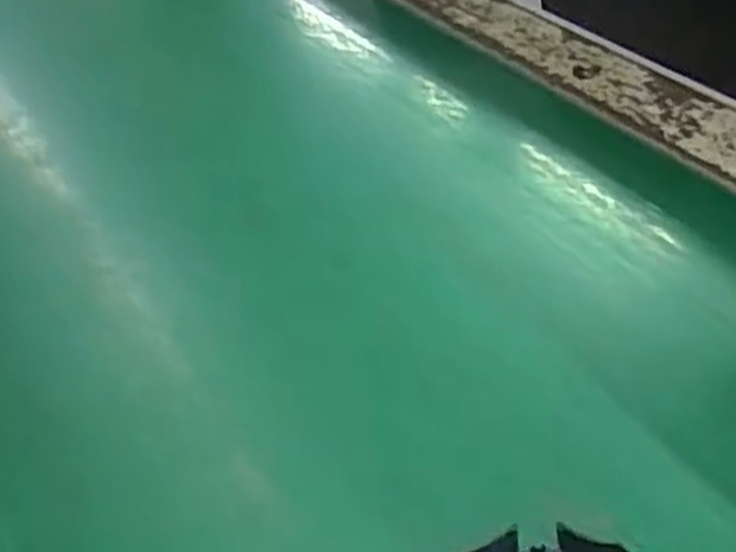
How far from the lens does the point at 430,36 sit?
0.667 metres

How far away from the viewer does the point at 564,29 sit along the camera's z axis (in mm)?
586

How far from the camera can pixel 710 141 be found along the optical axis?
439mm

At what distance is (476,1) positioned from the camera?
63.7 cm

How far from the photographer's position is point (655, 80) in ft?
1.677

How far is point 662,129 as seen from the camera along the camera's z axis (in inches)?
17.76
